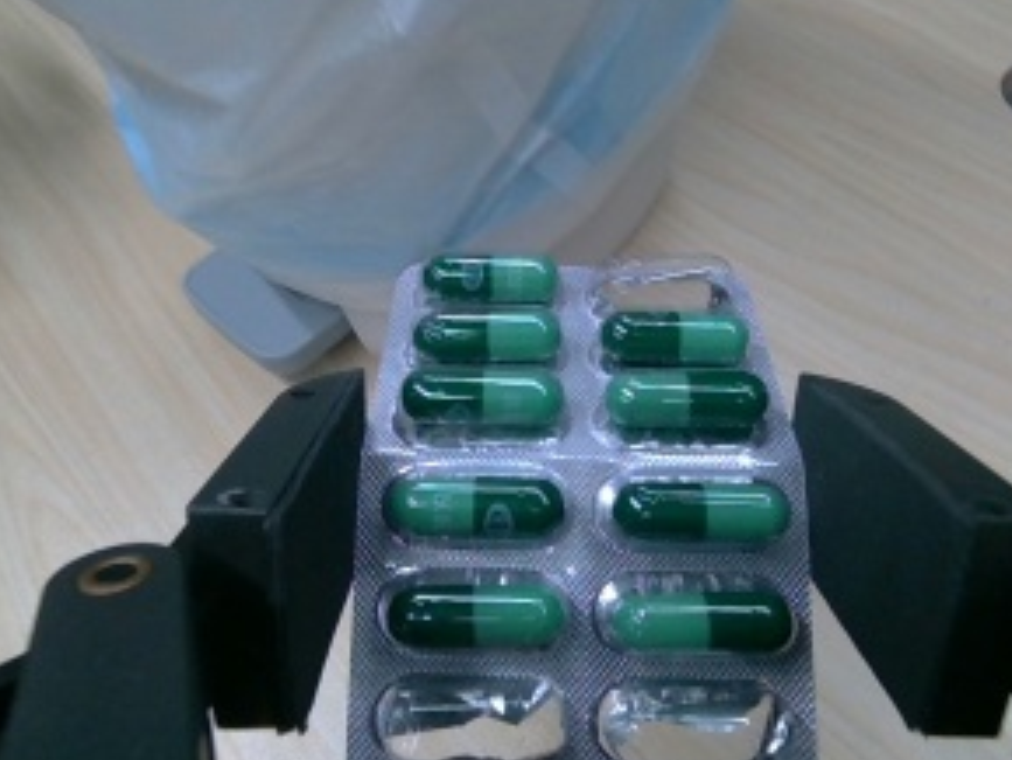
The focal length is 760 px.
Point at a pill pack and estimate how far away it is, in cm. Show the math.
Location: (579, 527)
Opposite edges: (358, 520), (810, 528)
Span in the image = sqrt((810 - 358)**2 + (528 - 520)**2) = 452 px
Actual span ~ 5.0 cm
Depth = focal length * actual span / span in the image = 760 * 5.0 / 452 = 8.4 cm
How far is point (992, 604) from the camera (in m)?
0.065
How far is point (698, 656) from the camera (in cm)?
7.8
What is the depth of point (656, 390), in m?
0.087
